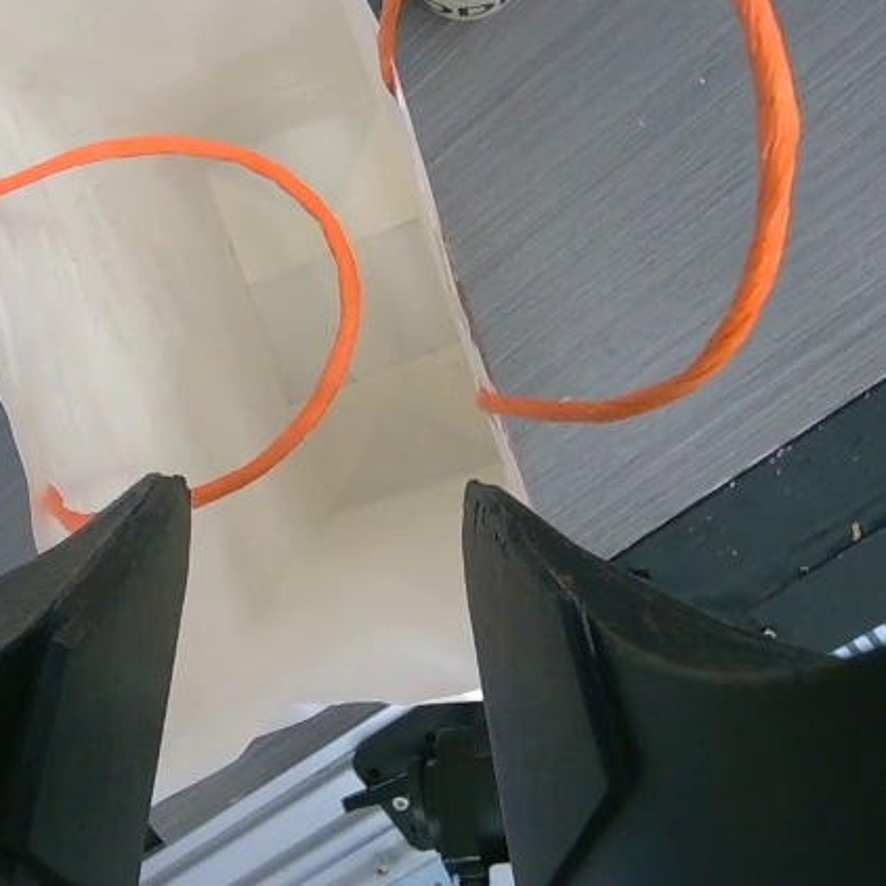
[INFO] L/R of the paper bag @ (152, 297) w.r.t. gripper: left
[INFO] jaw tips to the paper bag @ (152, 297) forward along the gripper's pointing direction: 139mm
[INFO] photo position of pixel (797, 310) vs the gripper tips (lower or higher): higher
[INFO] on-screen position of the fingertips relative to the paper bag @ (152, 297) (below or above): below
